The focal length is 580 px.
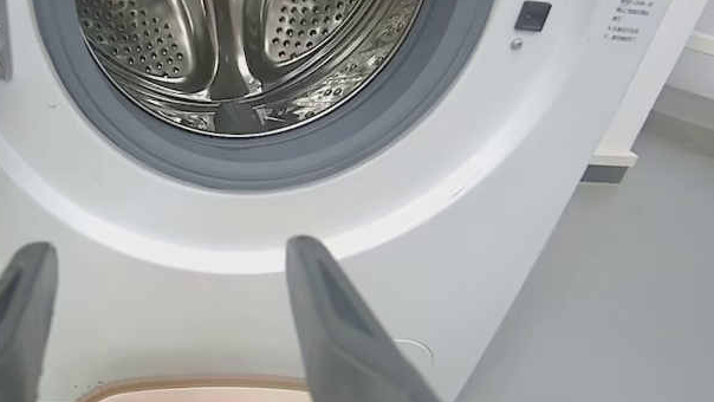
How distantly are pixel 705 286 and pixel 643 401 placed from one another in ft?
1.232

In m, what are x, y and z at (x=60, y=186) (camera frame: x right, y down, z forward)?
(-0.250, -0.013, 0.455)

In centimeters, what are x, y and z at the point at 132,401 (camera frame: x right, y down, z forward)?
(-20.1, 18.6, 49.6)

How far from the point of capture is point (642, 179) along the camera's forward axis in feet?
4.955

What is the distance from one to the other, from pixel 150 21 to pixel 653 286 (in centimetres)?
94.1

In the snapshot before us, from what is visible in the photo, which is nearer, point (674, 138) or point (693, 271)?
point (693, 271)

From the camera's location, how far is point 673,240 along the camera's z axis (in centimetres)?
128.9

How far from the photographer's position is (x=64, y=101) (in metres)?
0.419

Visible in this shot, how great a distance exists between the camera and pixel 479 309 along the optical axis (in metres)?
0.655

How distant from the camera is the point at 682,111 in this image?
1838 mm

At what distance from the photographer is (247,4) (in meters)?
0.788

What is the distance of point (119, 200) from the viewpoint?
0.478 m

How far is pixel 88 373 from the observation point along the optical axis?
55.9cm

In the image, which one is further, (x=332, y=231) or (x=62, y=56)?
(x=332, y=231)

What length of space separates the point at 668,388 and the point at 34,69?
919 mm

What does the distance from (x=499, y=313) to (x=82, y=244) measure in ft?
1.438

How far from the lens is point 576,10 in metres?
0.499

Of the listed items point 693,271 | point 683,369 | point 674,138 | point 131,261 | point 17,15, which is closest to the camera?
point 17,15

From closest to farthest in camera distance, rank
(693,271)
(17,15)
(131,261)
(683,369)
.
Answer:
(17,15) → (131,261) → (683,369) → (693,271)

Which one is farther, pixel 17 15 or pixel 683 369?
pixel 683 369

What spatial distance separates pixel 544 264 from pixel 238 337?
2.220 feet

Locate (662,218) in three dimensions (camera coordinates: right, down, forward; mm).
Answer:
(605, 38, 1367)

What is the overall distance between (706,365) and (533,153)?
24.77 inches
